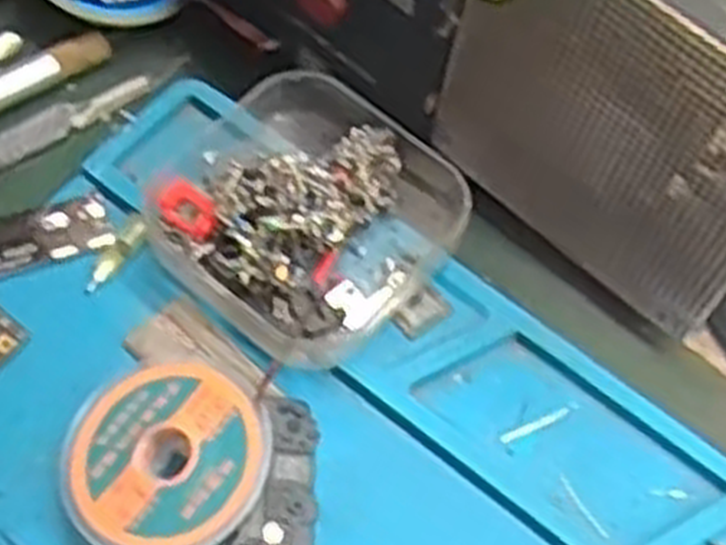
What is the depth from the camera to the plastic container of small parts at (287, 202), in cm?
27.1
